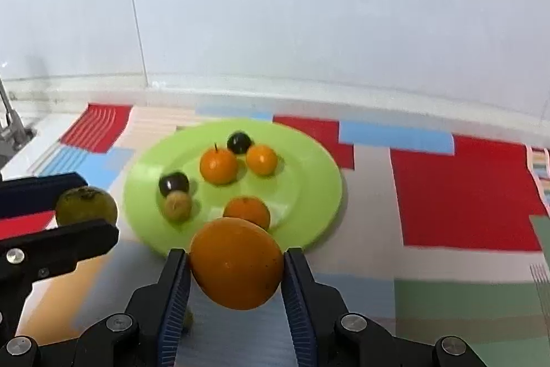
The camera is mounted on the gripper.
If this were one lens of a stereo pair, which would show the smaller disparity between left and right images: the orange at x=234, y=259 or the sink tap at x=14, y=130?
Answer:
the sink tap
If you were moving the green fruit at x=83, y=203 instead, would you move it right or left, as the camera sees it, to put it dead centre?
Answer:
right
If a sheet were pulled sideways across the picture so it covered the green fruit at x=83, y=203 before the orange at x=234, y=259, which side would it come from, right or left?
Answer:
left
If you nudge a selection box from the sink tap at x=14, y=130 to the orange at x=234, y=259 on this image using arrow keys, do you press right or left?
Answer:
right
